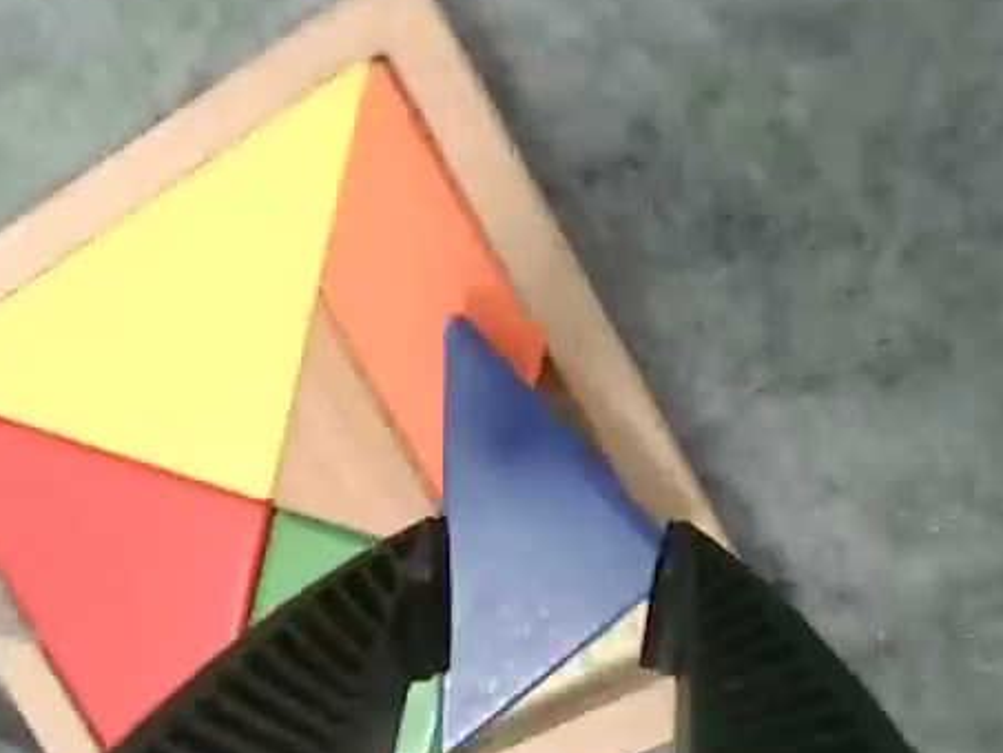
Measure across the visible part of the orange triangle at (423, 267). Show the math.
True size: about 2.6 cm
Endpoints: (334, 318), (480, 235)
Apparent size = sqrt((480 - 334)^2 + (318 - 235)^2) = 168 px
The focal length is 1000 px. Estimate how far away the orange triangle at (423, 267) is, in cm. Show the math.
Distance = focal length * true size / apparent size = 1000 * 2.6 / 168 = 15.5 cm
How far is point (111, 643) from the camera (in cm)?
16.8
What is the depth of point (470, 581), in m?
0.150
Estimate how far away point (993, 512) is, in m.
0.147
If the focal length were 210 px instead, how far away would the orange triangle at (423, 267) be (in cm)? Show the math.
Distance = focal length * true size / apparent size = 210 * 2.6 / 168 = 3.2 cm
